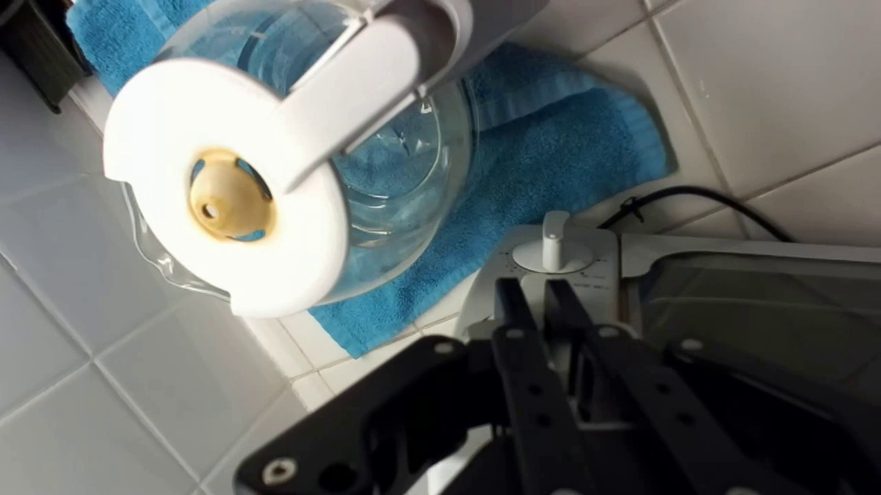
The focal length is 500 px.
> For my lab report, what is the width of the white lid in meters?
0.103 meters
> what is distance of the white lid to the camera
Report lengths in meters.
0.179 meters
